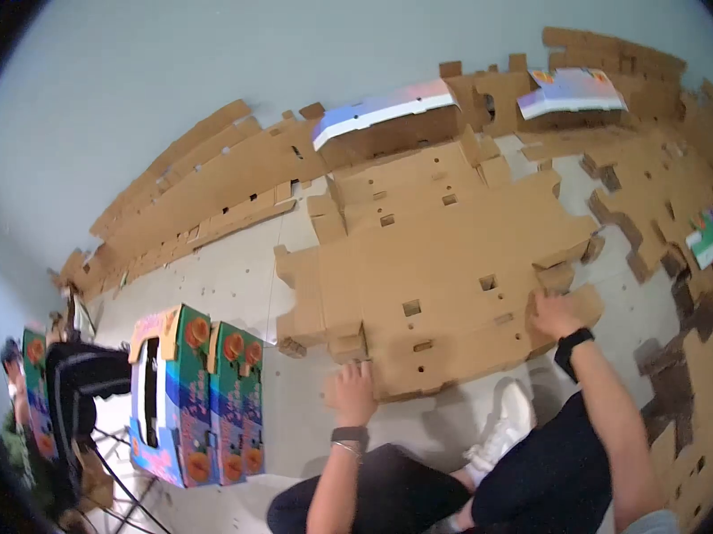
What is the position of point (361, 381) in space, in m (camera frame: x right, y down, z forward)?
(0.007, 0.215, 0.482)

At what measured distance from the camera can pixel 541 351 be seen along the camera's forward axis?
1.415 ft

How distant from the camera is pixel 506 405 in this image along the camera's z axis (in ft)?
1.308

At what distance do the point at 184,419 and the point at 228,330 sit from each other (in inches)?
9.69

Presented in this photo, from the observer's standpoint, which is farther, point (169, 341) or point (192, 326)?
point (192, 326)

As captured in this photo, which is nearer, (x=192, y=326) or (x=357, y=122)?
(x=192, y=326)

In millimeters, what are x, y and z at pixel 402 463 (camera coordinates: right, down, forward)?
(81, 381, 422)

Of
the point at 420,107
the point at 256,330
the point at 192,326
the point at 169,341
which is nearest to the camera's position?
the point at 169,341

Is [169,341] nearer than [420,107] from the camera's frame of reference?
Yes

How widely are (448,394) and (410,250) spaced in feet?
1.145

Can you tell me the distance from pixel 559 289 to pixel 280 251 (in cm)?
69.4

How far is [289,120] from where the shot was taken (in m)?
0.850

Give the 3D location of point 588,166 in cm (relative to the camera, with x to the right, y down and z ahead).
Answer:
(75.2, -32.9, 60.5)

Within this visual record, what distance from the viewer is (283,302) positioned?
0.819 m

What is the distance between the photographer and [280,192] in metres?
1.058

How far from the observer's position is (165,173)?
0.975 meters

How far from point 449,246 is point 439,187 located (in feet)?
0.610

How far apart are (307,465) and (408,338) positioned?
0.439m

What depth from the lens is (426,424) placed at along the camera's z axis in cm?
50.3

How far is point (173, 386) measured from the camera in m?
0.428

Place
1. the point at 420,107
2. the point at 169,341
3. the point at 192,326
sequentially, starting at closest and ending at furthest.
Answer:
the point at 169,341
the point at 192,326
the point at 420,107

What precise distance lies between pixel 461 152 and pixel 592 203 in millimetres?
424

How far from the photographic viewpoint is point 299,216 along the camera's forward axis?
0.953 meters
